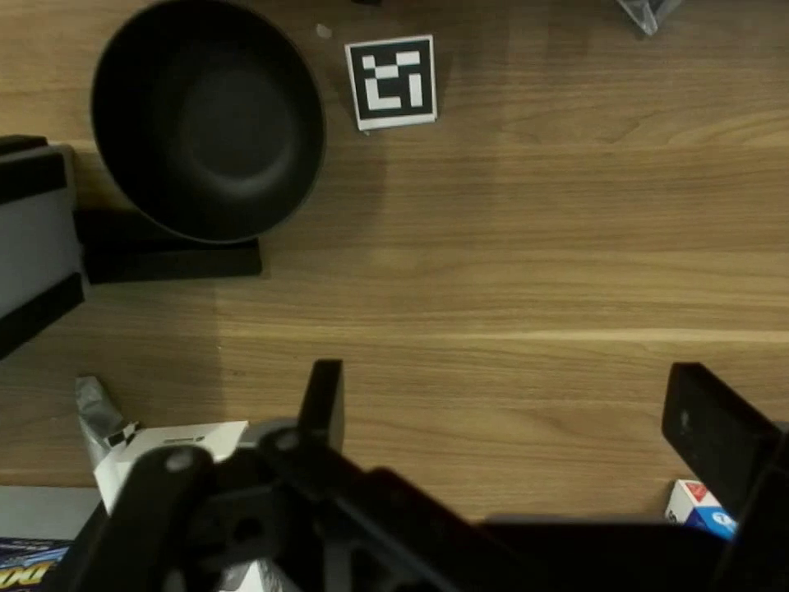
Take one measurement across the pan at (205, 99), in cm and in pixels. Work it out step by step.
Real span ≈ 17.0 cm
Edge pixels: (109, 171), (306, 65)
Span in pixels = √((306 - 109)² + (171 - 65)²) = 224 px
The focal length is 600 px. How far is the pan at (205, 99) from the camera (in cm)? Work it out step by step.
Depth = focal length × real span / span in pixels = 600 × 17.0 / 224 = 45.5 cm
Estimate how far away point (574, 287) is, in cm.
54.8
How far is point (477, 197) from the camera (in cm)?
52.4
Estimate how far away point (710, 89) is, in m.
0.488
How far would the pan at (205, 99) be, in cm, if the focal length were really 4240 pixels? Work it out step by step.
Depth = focal length × real span / span in pixels = 4240 × 17.0 / 224 = 321.8 cm
